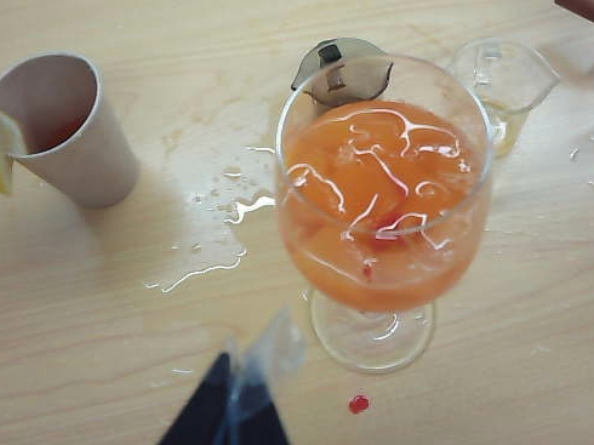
Query: how far ahead of the gripper tips is the lemon slice at [3, 135] along its axis
Measure in m. Number only.
Result: 0.206
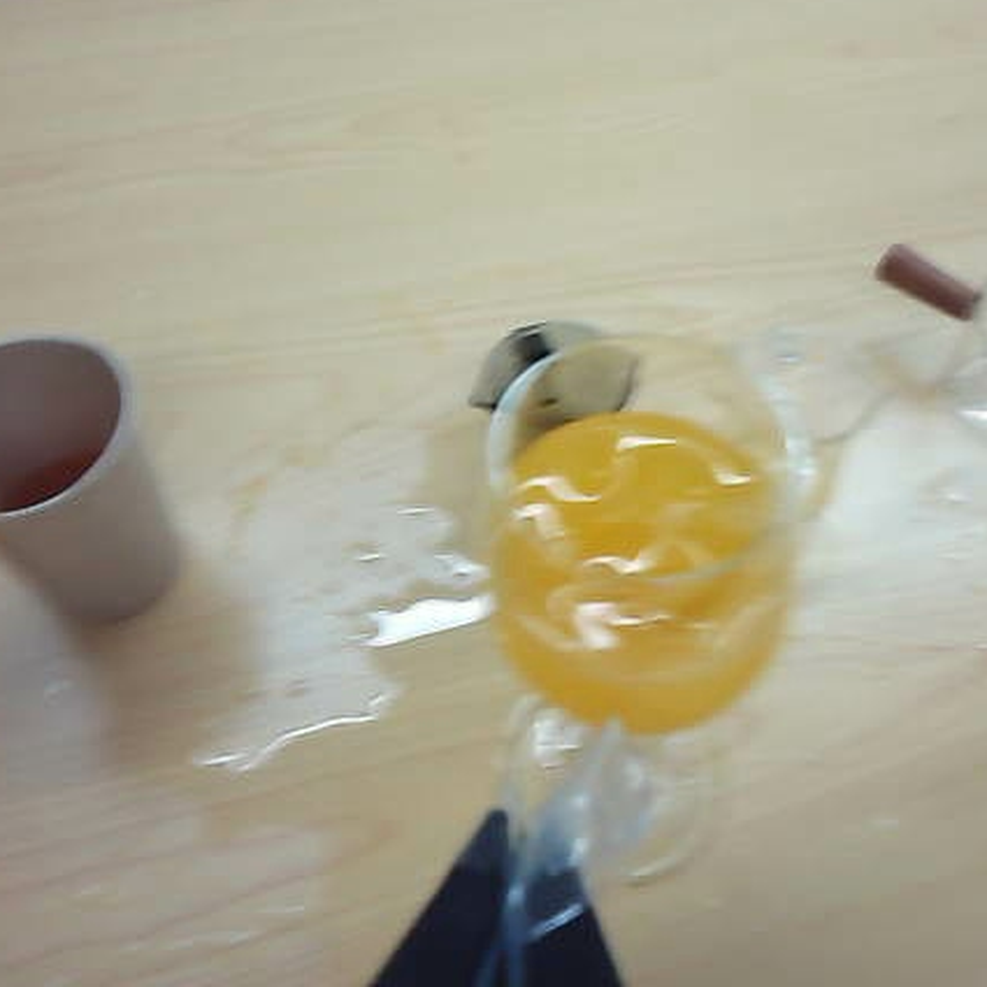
Query: how far ahead of the gripper tips is the cup at [35, 412] along its axis
Measure in m. Number only.
Result: 0.275
